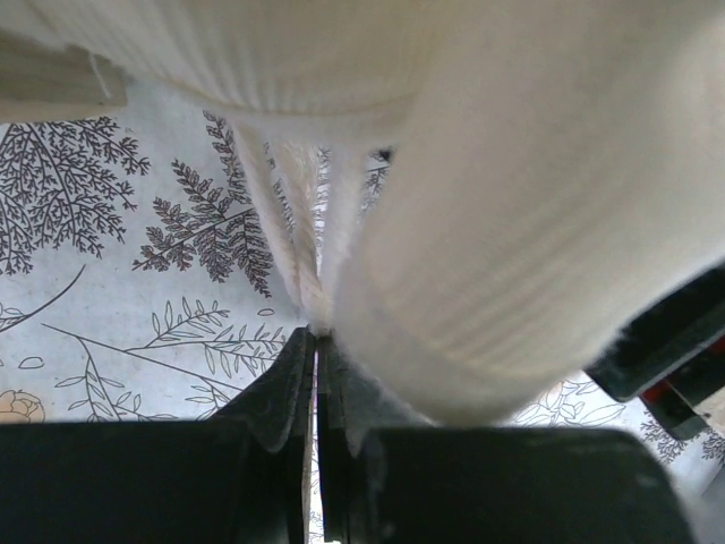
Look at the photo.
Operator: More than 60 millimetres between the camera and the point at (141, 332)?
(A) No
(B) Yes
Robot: (B)
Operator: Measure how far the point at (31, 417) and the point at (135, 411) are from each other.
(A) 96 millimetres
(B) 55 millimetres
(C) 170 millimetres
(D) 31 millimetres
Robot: (D)
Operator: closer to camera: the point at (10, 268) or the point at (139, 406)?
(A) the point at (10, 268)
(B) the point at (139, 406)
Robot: (A)
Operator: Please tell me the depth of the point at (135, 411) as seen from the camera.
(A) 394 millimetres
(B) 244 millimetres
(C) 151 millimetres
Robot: (C)
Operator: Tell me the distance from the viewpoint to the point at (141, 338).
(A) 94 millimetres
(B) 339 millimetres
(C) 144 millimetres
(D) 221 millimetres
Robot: (C)
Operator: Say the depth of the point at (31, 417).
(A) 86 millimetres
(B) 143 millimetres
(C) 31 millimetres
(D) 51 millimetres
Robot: (B)
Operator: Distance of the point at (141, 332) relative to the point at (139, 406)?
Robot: 26 millimetres
